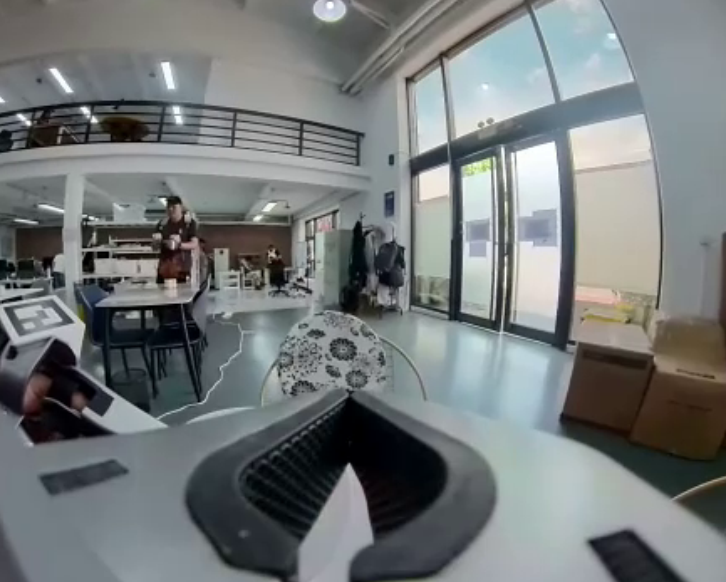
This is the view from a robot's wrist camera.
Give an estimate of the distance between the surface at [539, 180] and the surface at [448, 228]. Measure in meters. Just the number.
1.453
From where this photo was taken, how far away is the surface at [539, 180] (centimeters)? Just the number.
241.9
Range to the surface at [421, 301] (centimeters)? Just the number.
424.3
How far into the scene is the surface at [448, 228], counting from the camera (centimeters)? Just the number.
362.8
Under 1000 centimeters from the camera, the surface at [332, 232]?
yes
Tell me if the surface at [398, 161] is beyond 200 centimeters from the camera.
yes
